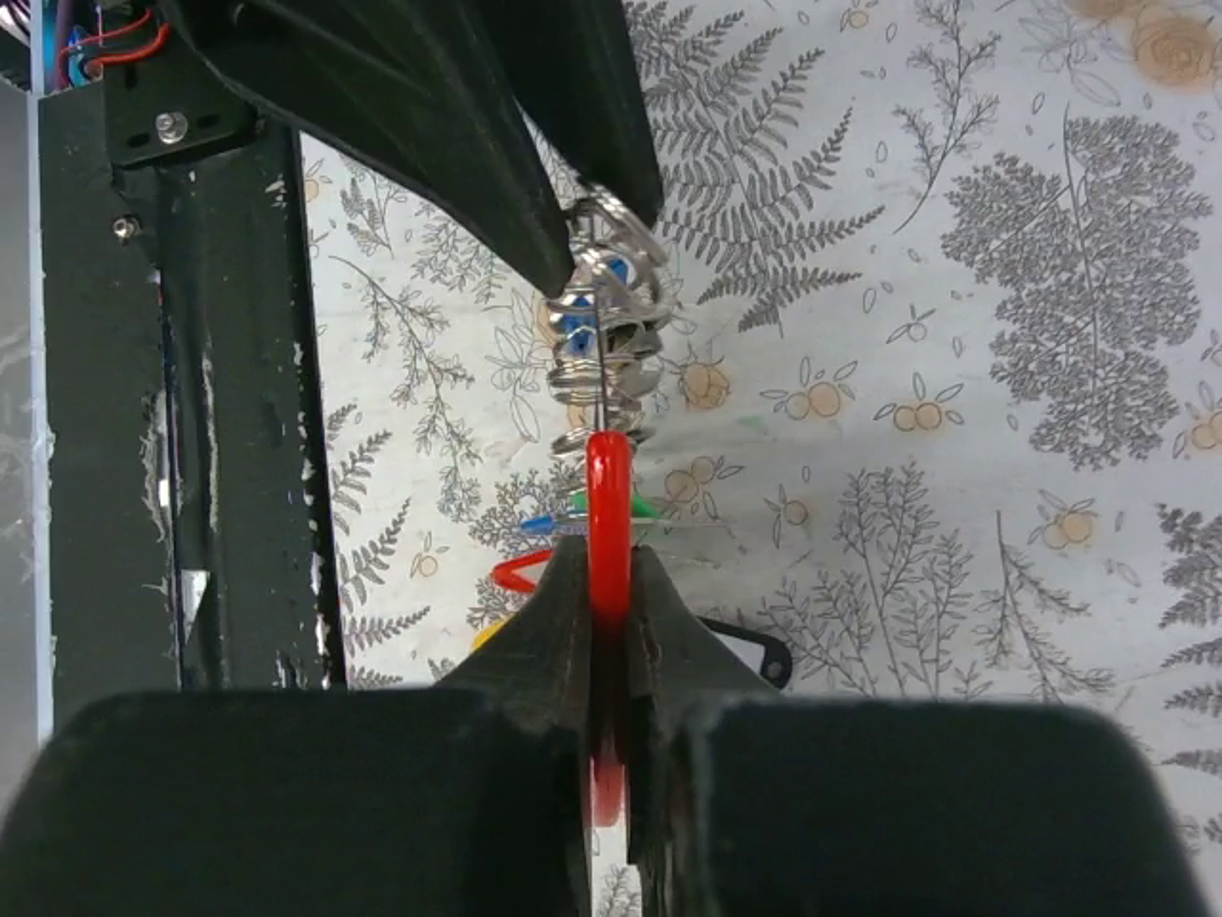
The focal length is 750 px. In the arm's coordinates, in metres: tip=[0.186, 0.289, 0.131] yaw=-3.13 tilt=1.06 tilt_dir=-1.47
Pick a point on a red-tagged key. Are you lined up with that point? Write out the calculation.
Red-tagged key: at (608, 501)
Going straight down, the gripper lands at: (675, 581)
Gap right in the picture ≈ 0.007 m, after correcting for the viewing angle (in raw pixels, the point is left of the landing spot)
Gap up in the picture ≈ 0.005 m
Picture right, in the arm's axes = (cos(yaw), sin(yaw)) = (cos(-3.13), sin(-3.13)) = (-1.000, -0.012)
Picture up, in the arm's axes = (-sin(yaw), cos(yaw)) = (0.012, -1.000)
Move = gap right × picture right + gap up × picture up = 0.007 × (-1.000, -0.012) + 0.005 × (0.012, -1.000) = (-0.007, -0.005) m
Target = tip + move = (0.186, 0.289) + (-0.007, -0.005) = (0.179, 0.284) m
Length of the move = √((-0.007)² + (-0.005)²) = 0.009 m
Lined up (within 0.02 m)? 0.009 < 0.02, so yes
